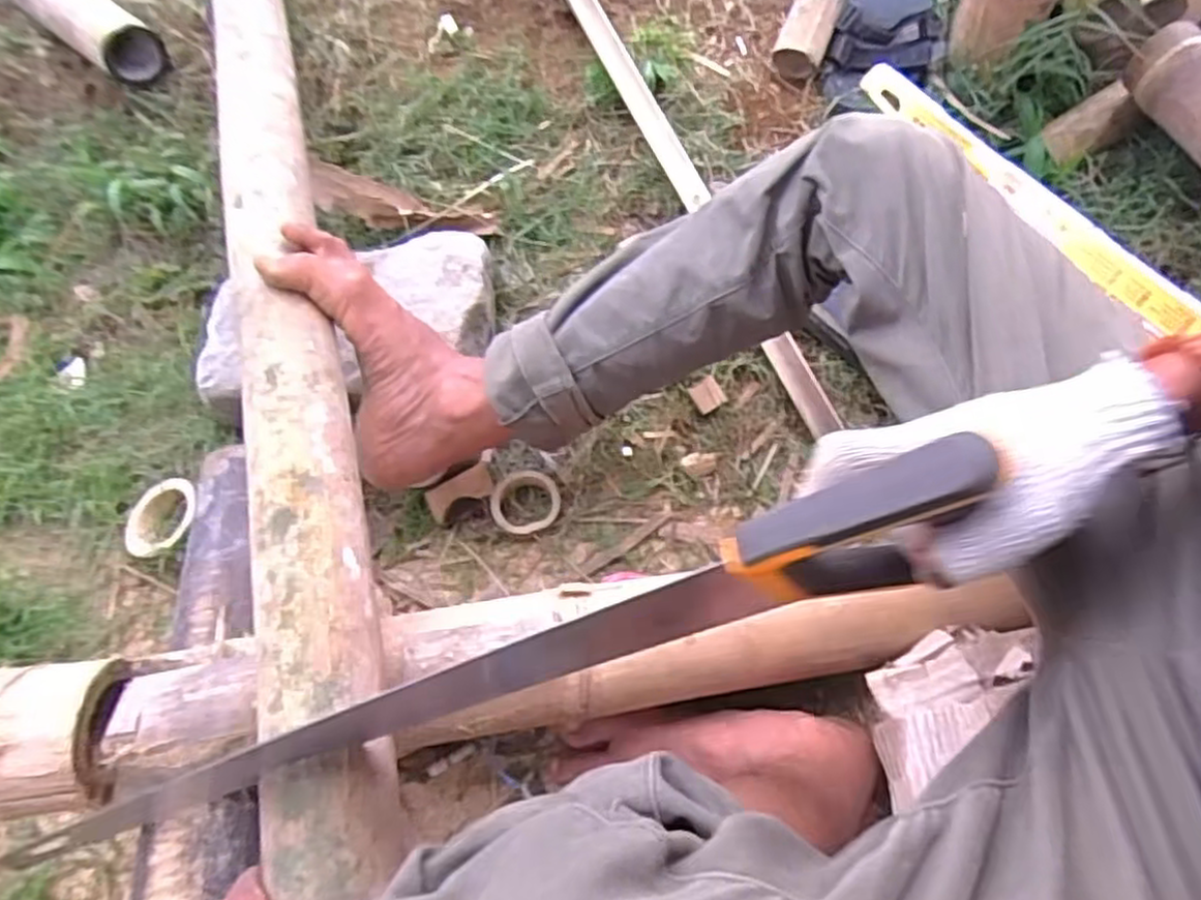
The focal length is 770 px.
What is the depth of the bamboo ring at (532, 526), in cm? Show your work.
Opposite edges: (489, 502), (562, 502)
Physical size ~ 6.9 cm
Apparent size = 562 - 489 = 73 px
Distance = focal length * physical size / apparent size = 770 * 6.9 / 73 = 72.8 cm
